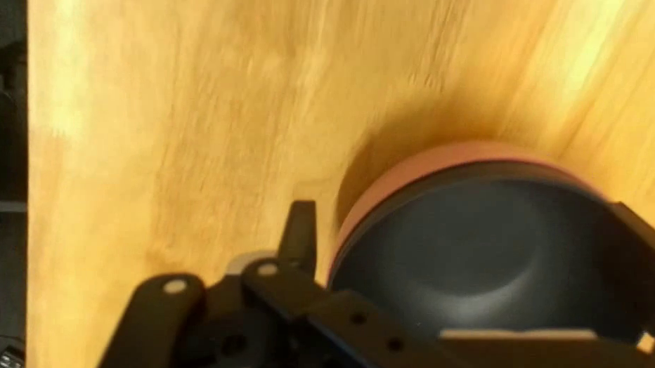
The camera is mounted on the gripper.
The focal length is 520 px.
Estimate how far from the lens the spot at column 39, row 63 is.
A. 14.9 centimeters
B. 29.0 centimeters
B.

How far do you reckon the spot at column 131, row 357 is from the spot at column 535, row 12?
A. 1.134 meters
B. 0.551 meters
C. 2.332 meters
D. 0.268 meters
D.

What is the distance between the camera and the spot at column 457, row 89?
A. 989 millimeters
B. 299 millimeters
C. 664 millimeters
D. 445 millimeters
B.

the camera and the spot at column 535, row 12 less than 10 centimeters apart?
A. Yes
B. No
B.

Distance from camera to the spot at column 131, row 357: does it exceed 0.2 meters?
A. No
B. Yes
A.

